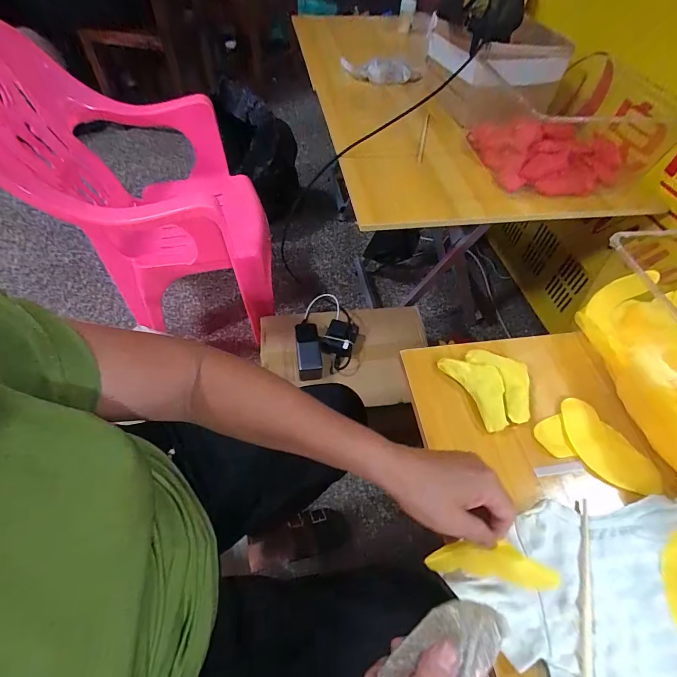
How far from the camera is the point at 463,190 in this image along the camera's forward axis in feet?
2.231

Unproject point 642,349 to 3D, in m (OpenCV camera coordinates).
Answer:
(0.406, 0.014, 0.474)

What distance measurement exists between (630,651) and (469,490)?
0.729ft

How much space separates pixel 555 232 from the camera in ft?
3.774

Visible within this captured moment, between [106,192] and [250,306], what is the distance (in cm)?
45.8

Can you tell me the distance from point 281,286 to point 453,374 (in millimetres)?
906

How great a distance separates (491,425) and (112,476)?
15.20 inches

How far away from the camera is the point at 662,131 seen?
0.674 metres

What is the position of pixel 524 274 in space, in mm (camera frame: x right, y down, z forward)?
(657, -228, 1255)

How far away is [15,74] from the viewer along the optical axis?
2.587ft

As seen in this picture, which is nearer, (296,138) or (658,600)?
(658,600)

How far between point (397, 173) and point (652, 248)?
535 mm

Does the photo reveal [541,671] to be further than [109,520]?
Yes

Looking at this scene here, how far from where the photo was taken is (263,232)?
100.0cm

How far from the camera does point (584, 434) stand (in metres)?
0.432

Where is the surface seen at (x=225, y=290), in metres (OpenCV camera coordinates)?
(-0.388, -0.165, 1.220)

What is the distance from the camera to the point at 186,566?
0.324m

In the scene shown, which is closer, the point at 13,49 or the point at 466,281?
the point at 13,49

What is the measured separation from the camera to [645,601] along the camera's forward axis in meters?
0.335

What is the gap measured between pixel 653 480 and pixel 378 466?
338 mm

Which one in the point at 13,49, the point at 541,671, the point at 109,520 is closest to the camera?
the point at 109,520

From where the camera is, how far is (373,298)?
128.7 cm

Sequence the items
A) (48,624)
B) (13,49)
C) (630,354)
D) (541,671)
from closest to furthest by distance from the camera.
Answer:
1. (48,624)
2. (541,671)
3. (630,354)
4. (13,49)
